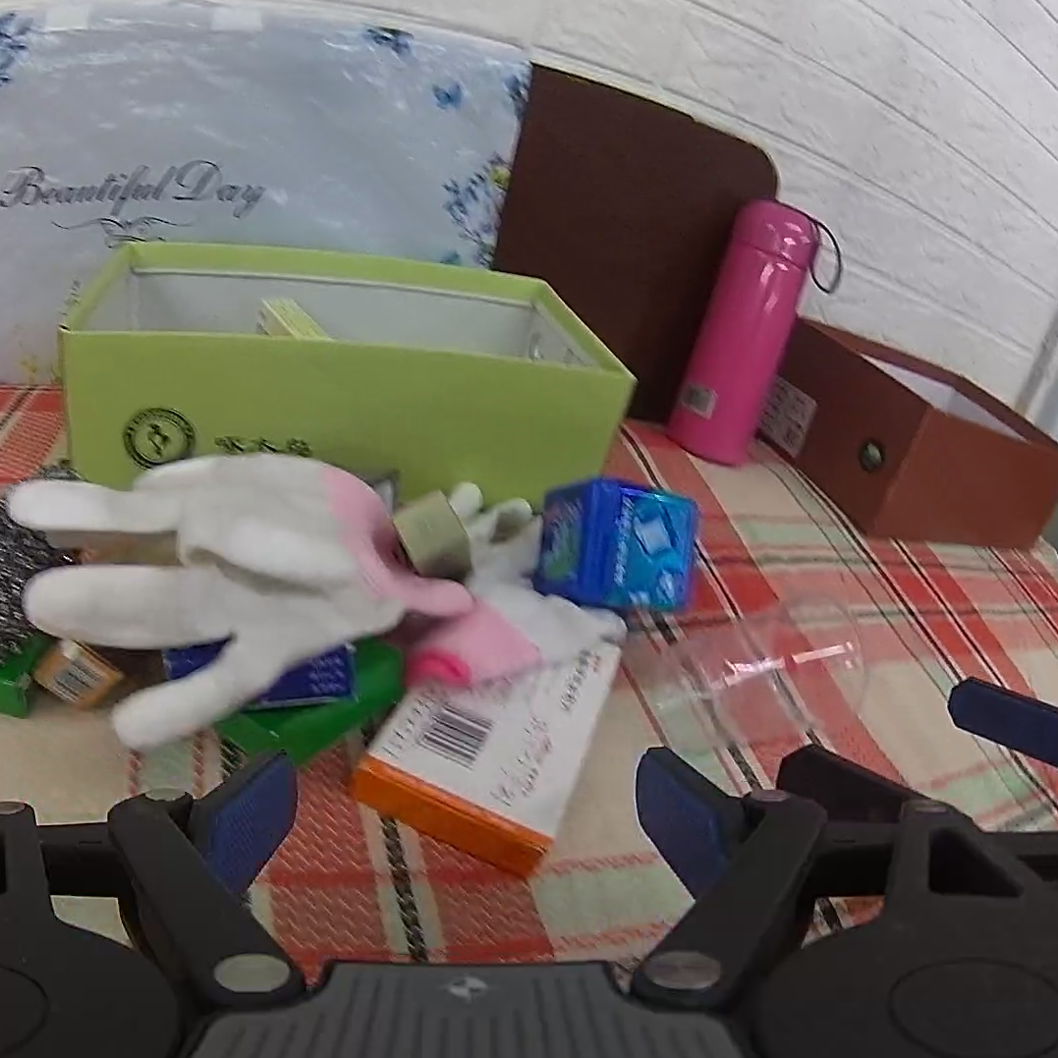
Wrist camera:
**Turn this picture through a half turn: is the open green box @ (339,390) then on the right or left of it?
[A] right [B] left**
A

**If this photo were mirrored left to right, would the pink bottle @ (747,331) end up on the left half?
[A] yes [B] no**
A

**From which side should air be blown at the pink bottle @ (747,331) to move it toward the photo's middle, left or right?
[A] right [B] left**
A

